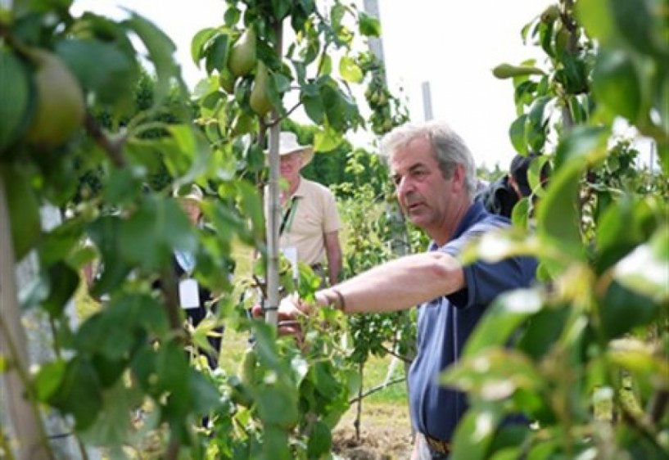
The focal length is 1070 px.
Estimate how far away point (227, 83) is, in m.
2.467
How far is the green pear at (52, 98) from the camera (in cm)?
70.4
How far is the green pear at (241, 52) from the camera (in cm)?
237.5
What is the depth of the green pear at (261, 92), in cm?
234.4
